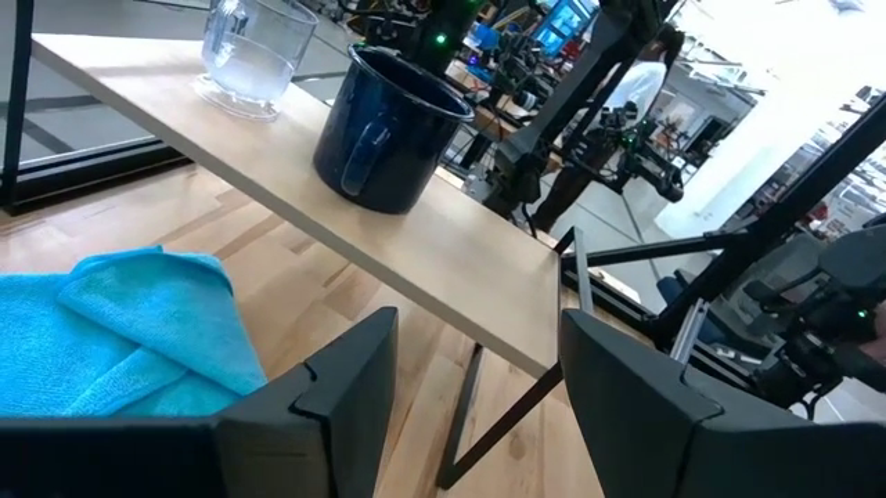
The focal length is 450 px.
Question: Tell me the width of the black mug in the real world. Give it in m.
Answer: 0.080 m

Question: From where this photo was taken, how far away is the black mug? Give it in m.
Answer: 0.285 m

